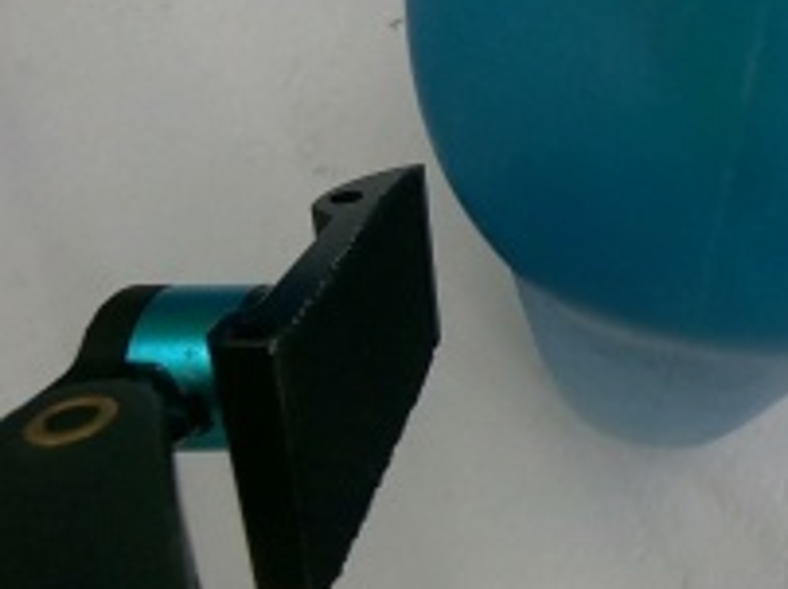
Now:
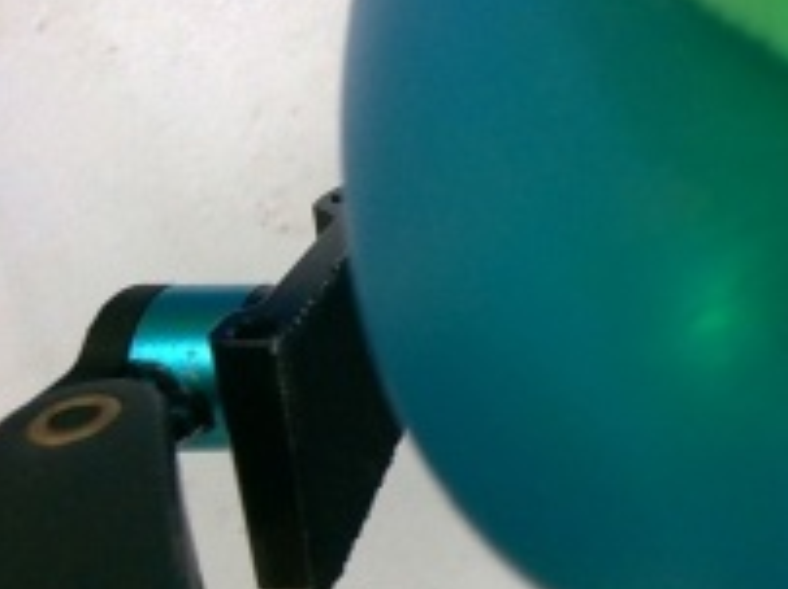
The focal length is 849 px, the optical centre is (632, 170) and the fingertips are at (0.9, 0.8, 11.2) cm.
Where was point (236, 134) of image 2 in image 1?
[278, 84]
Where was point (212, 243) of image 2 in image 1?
[255, 181]
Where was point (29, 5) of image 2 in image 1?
out of view
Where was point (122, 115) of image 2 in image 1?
[176, 65]
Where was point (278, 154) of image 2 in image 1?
[316, 102]
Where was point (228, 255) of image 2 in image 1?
[268, 194]
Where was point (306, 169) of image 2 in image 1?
[340, 116]
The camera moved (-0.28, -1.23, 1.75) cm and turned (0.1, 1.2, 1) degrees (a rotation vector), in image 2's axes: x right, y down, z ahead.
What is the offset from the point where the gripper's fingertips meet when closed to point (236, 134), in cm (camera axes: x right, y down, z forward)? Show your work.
Same point in image 1: (278, 84)
Lens distortion: small
Without the rotation = (278, 84) rotated by (-0.1, -1.2, -1) degrees = (256, 91)
Disparity in y = 91 - 134 = -43 px
Pixels from centre = 91 - 170 = -79 px
Depth = (focal length × move down - pixels from centre × move ahead) / disparity = (849 × (-1.23) - (-79) × 1.75) / (-43) = (-1044.27 - (-138.25)) / (-43) = -906.02 / (-43) = 21.1 cm
Right of the camera = (x - centre x) × depth / focal length = (236 - 632) × 21.1 / 849 = -9.8 cm
Down from the camera = (y - centre y) × depth / focal length = (134 - 170) × 21.1 / 849 = -0.9 cm
Offset = (right, down, depth) - fingertips = (-9.8, -0.9, 21.1) - (0.9, 0.8, 11.2) = (-10.7, -1.7, 9.9) cm
If I closed now, would that point be between the fingertips? no
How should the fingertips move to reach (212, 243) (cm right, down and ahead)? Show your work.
Same point in image 1: (255, 181)
Lens distortion: small
Without the rotation = (255, 181) rotated by (-0.1, -1.2, -1) degrees = (234, 189)
Disparity in y = 189 - 243 = -54 px
Pixels from centre = 189 - 170 = 19 px
Depth = (focal length × move down - pixels from centre × move ahead) / disparity = (849 × (-1.23) - 19 × 1.75) / (-54) = (-1044.27 - 33.25) / (-54) = -1077.52 / (-54) = 20.0 cm
Right of the camera = (x - centre x) × depth / focal length = (212 - 632) × 20.0 / 849 = -9.9 cm
Down from the camera = (y - centre y) × depth / focal length = (243 - 170) × 20.0 / 849 = 1.7 cm
Offset = (right, down, depth) - fingertips = (-9.9, 1.7, 20.0) - (0.9, 0.8, 11.2) = (-10.8, 0.9, 8.8) cm
If I closed now, would that point be between the fingertips? no
